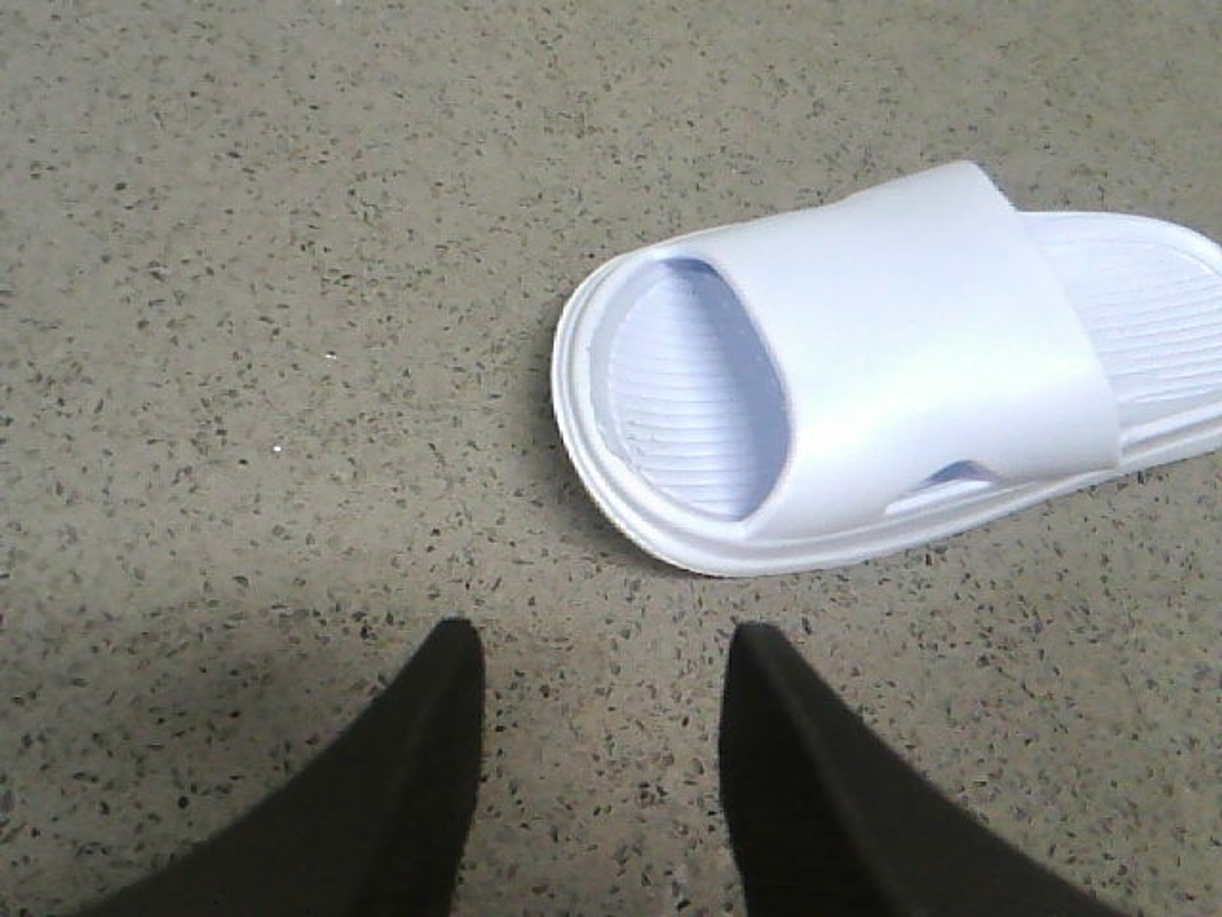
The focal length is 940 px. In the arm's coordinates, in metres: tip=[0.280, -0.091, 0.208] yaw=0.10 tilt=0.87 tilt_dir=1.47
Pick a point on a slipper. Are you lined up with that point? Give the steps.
Slipper: pixel (871, 373)
Going straight down, the gripper lands at: (488, 784)
Offset right in the image: about 0.076 m
Offset up in the image: about 0.088 m
Image right, in the arm's axes = (cos(yaw), sin(yaw)) = (cos(0.10), sin(0.10)) = (0.995, 0.100)
Image up, in the arm's axes = (-sin(yaw), cos(yaw)) = (-0.100, 0.995)
Move = offset right * image right + offset up * image up = 0.076 * (0.995, 0.100) + 0.088 * (-0.100, 0.995) = (0.067, 0.095) m
Target = tip + move = (0.280, -0.091) + (0.067, 0.095) = (0.347, 0.004) m
Length of the move = sqrt(0.067^2 + 0.095^2) = 0.116 m
Lined up (within 0.02 m)? 0.116 >= 0.02, so no
